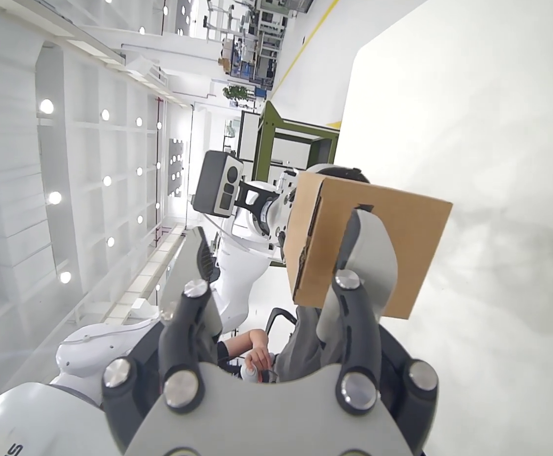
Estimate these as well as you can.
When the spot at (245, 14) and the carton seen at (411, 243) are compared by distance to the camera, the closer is the carton seen at (411, 243).
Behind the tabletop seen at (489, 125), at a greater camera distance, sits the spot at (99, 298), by 4.07 m.
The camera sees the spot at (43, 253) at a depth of 3.21 m.
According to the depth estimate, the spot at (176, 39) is 3.31 m from the camera.
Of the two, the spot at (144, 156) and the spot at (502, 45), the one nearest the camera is the spot at (502, 45).
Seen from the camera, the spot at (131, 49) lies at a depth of 3.26 m.
